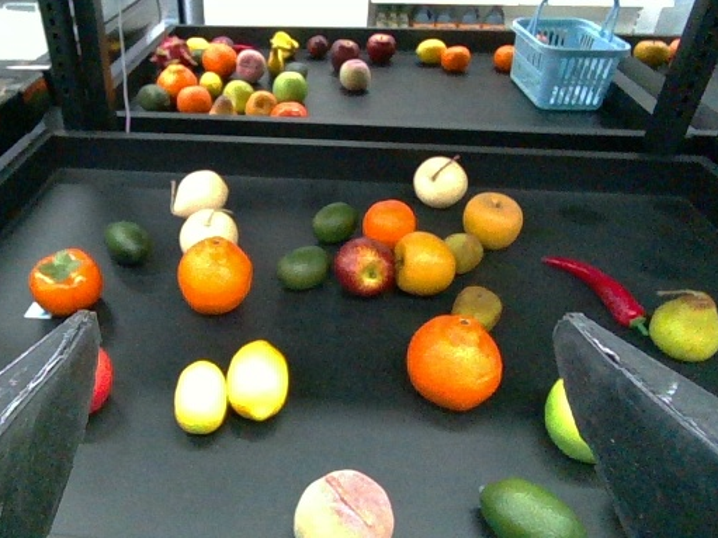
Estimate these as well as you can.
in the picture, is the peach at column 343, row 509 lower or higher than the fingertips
lower
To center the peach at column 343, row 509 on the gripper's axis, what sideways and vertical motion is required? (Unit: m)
right 0.046 m, down 0.378 m
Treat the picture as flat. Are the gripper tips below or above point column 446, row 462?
above
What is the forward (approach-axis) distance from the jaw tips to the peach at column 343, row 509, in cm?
about 19.8 cm
